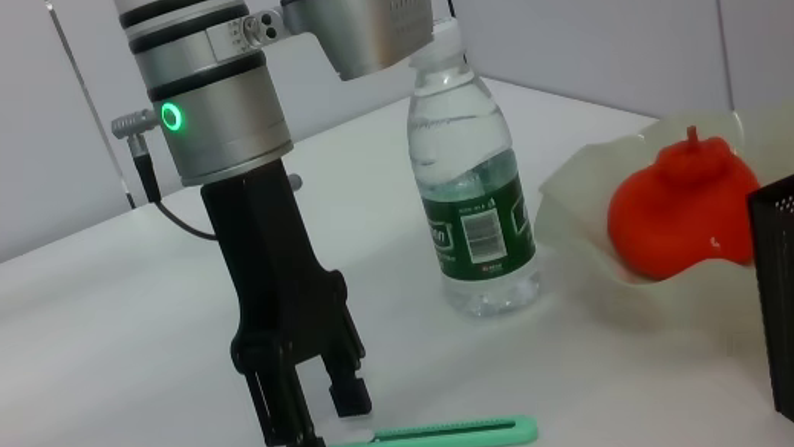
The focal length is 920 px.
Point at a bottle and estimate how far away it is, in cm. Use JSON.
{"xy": [461, 146], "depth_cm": 52.4}
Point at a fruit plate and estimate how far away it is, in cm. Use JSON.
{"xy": [716, 294], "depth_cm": 46.6}
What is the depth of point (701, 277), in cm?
45.3
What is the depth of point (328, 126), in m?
1.03
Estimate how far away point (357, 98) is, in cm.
102.9
